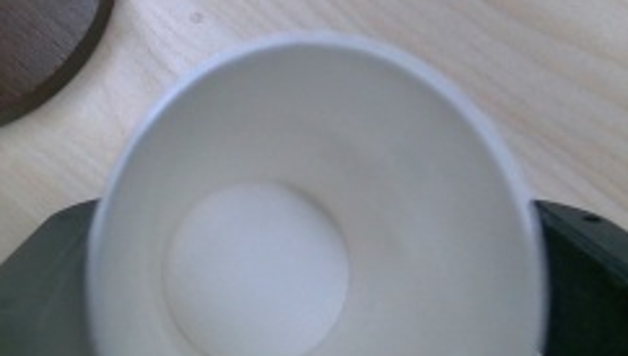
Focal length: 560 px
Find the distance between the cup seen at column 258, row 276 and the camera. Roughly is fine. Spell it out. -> sixteen centimetres
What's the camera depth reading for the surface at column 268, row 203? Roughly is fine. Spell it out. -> sixteen centimetres
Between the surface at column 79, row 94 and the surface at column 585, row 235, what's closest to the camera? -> the surface at column 585, row 235
